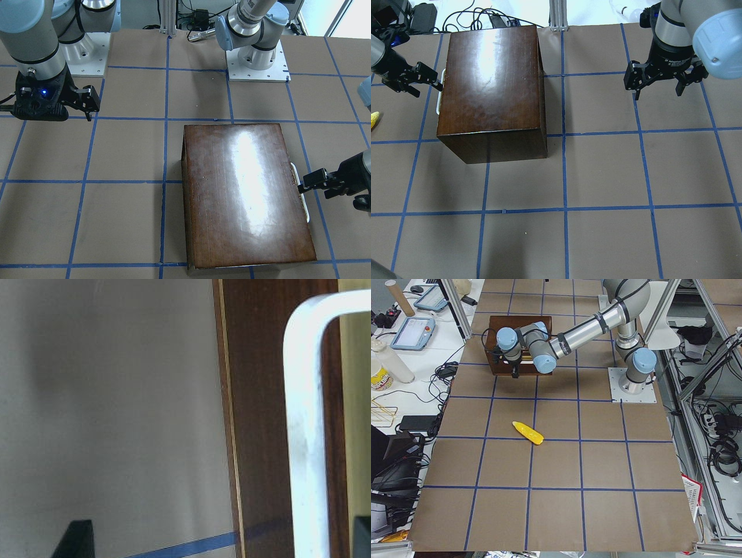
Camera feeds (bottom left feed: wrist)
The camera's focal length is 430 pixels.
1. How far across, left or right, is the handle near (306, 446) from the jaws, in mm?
Right: 29mm
